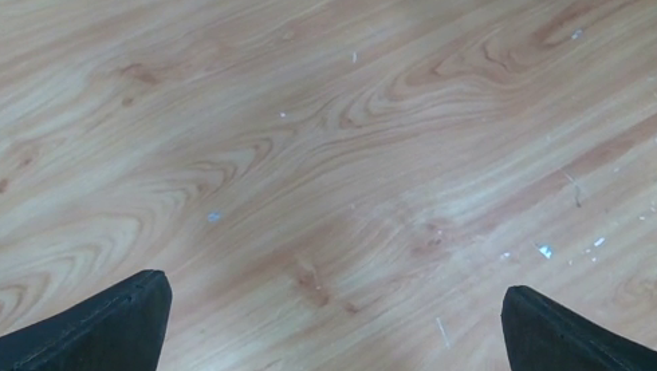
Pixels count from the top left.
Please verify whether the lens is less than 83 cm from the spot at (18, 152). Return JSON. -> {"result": true}
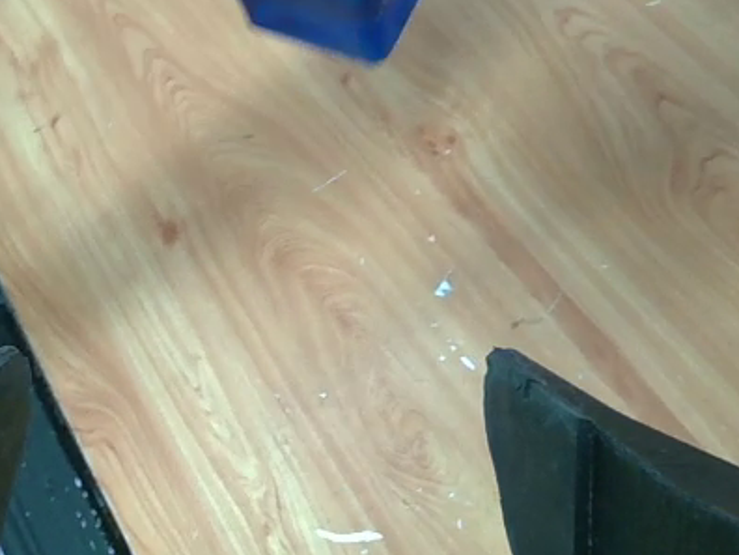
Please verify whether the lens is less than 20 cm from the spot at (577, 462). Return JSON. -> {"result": true}
